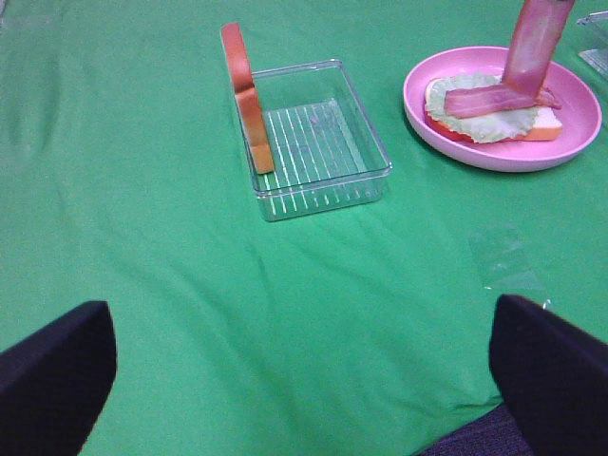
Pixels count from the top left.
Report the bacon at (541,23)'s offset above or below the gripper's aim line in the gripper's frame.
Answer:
up by 76 millimetres
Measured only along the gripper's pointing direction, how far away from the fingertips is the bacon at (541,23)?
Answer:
364 millimetres
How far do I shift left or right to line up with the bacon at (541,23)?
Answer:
right by 227 millimetres
